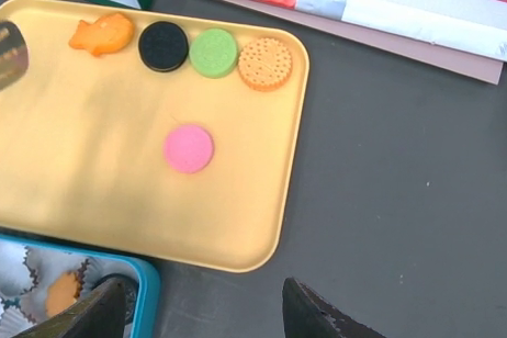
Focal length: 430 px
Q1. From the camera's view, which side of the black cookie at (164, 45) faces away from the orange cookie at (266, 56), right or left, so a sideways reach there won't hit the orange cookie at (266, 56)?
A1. left

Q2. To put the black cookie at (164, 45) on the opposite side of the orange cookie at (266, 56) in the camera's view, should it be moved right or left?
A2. right

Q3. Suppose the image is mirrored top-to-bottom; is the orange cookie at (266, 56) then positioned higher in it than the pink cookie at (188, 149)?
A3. no

